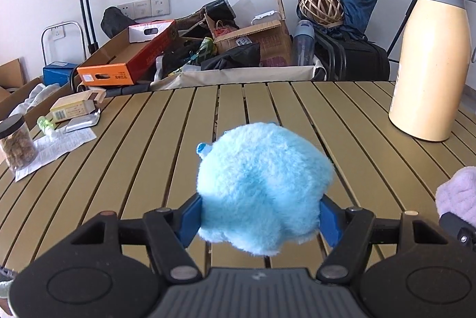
Operator: Could a parallel gripper set to 50 mm close around the fuzzy light-blue plush?
Robot: No.
Operator: Of the two, the fuzzy light-blue plush and the pink sponge, which is closest to the camera?
Robot: The fuzzy light-blue plush.
